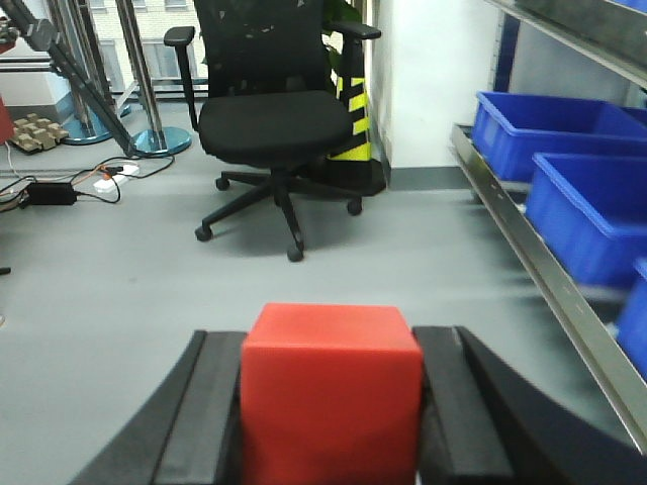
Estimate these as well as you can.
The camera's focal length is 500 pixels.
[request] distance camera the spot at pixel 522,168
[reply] 1452 millimetres.
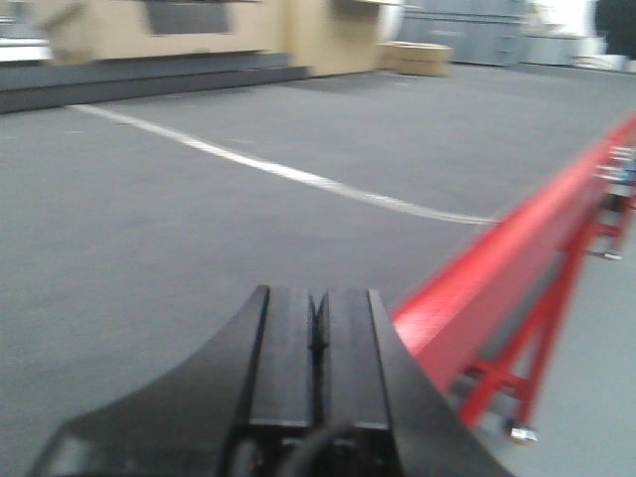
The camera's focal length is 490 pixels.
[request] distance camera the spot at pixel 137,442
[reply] 62 millimetres.
